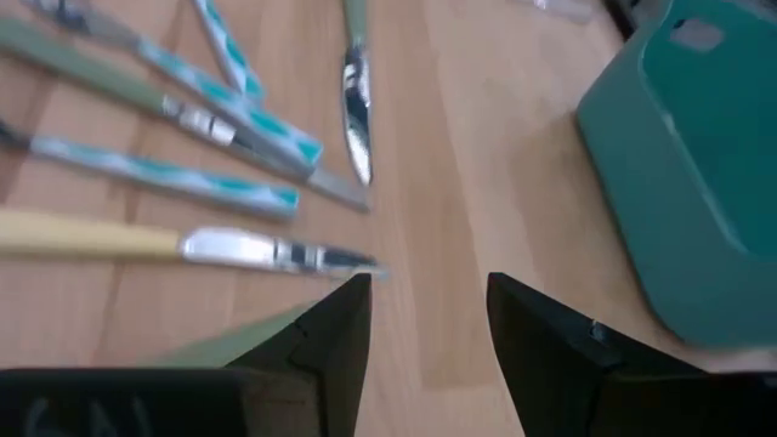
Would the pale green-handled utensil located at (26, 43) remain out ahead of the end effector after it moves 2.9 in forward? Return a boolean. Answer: True
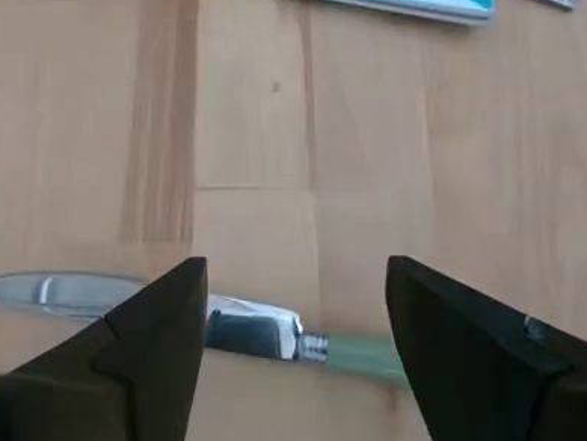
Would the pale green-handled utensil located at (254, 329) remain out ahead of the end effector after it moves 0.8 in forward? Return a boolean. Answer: True
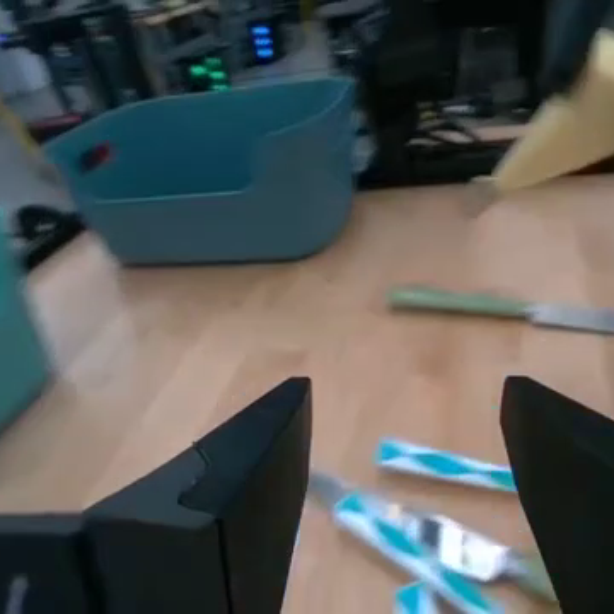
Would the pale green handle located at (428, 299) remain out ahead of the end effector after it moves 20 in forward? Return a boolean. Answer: False
